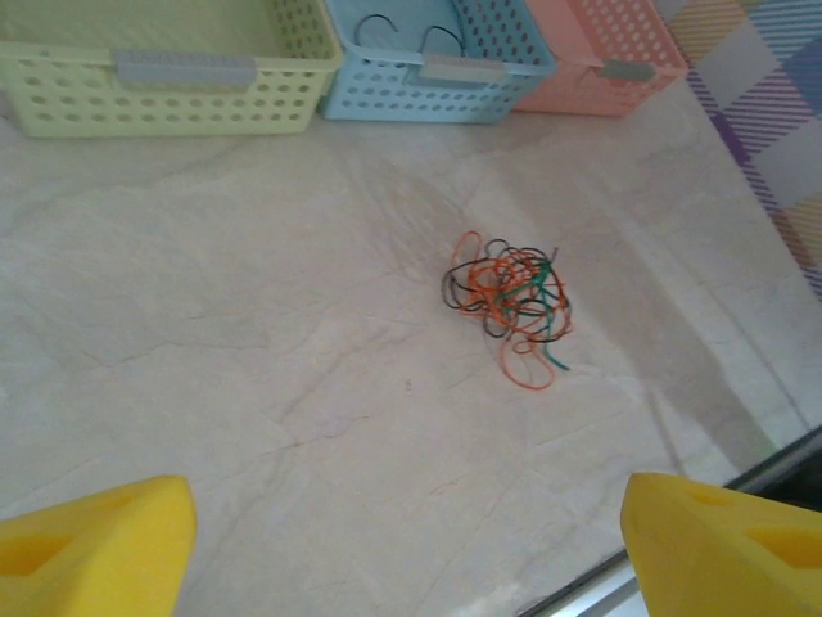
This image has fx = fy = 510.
To line up with the smooth green plastic basket at column 90, row 67, the gripper should sidestep left.
to line up with the gripper, the dimpled grey grip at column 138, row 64 should go in the frame to the right.
Direction to move the gripper sideways, toward the blue basket at column 427, row 61: right.
